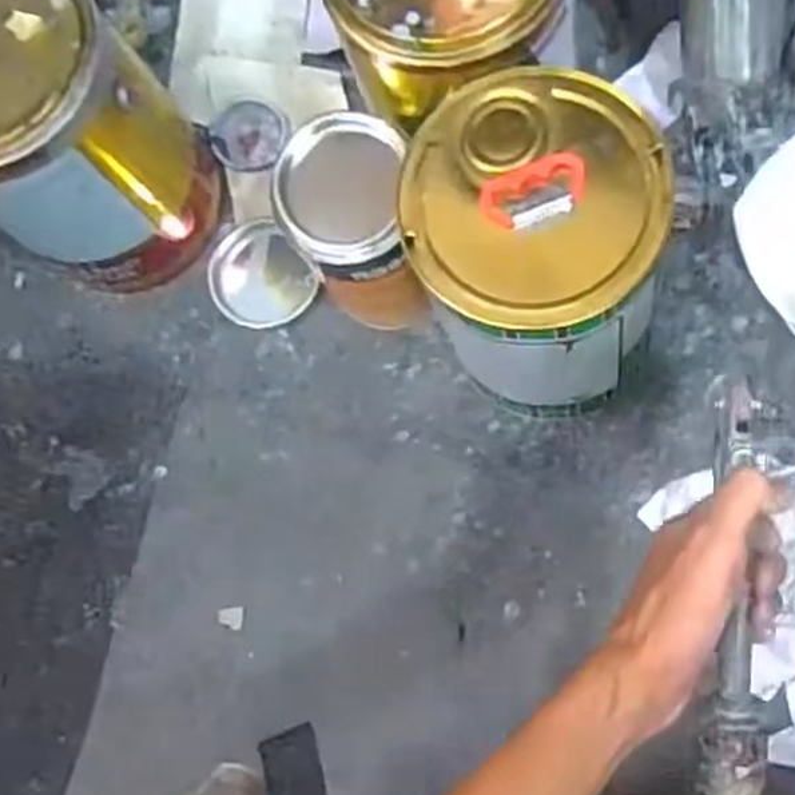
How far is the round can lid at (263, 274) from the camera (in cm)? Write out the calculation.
Endpoints: (223, 236), (293, 323)
Physical size: about 9.3 cm
Size in pixels = sqrt((293 - 223)^2 + (323 - 236)^2) = 112 px
Focal length: about 950 px
Depth = focal length * physical size / size in pixels = 950 * 9.3 / 112 = 78.9 cm
